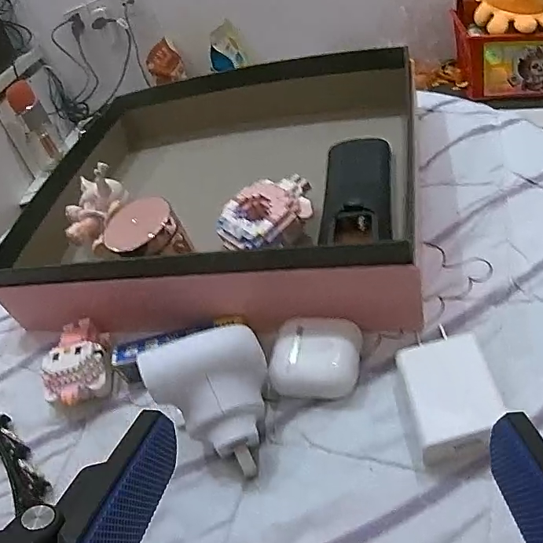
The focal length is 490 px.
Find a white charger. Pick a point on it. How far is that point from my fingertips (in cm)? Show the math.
Where the fingertips would meet: pixel (334, 426), depth ≈ 12.9 cm
White charger: pixel (450, 391), depth ≈ 19.7 cm
Forward = object depth − fingertip depth = 19.7 − 12.9 = 6.8 cm
Right of the fingertips ≈ 4.9 cm
Down from the fingertips ≈ 0.5 cm
Straight-line distance = √(forward² + right² + down²) = √(6.8² + 4.9² + 0.5²) = 8.4 cm
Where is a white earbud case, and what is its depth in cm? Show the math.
Position in the image: (317, 360)
Edges: (313, 400), (316, 319)
Span in pixels = √((316 − 313)² + (400 − 319)²) = 81 px
Real span ≈ 4.0 cm
Depth = focal length × real span / span in pixels = 490 × 4.0 / 81 = 24.2 cm
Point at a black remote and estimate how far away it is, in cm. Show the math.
Position in the image: (357, 191)
Edges: (325, 192), (392, 192)
Span in pixels = 392 − 325 = 67 px
Real span ≈ 4.3 cm
Depth = focal length × real span / span in pixels = 490 × 4.3 / 67 = 31.4 cm
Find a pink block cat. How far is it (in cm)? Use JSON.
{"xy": [77, 368], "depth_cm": 24.3}
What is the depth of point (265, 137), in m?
0.398
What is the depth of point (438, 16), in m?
1.044
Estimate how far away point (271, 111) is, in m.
0.407
